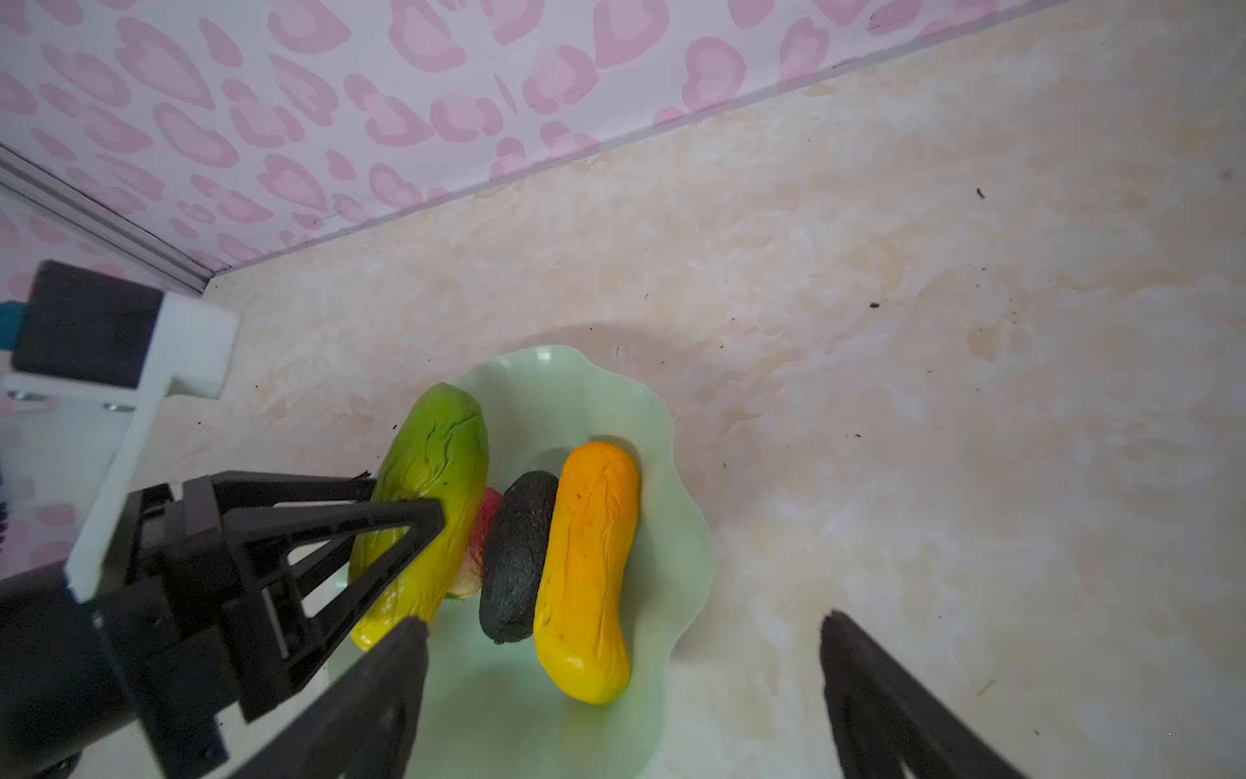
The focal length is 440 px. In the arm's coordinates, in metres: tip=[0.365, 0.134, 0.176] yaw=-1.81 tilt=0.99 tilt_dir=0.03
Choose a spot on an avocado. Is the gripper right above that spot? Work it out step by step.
Avocado: pixel (516, 560)
Spot straight below the gripper: (732, 630)
Offset right in the image: about -0.105 m
Offset up in the image: about 0.032 m
Image right, in the arm's axes = (cos(yaw), sin(yaw)) = (cos(-1.81), sin(-1.81)) = (-0.237, -0.972)
Image up, in the arm's axes = (-sin(yaw), cos(yaw)) = (0.972, -0.237)
Move = offset right * image right + offset up * image up = -0.105 * (-0.237, -0.972) + 0.032 * (0.972, -0.237) = (0.056, 0.094) m
Goal = tip + move = (0.365, 0.134) + (0.056, 0.094) = (0.421, 0.228) m
Distance to move = sqrt(0.056^2 + 0.094^2) = 0.109 m
Lined up (within 0.02 m)? 0.109 >= 0.02, so no
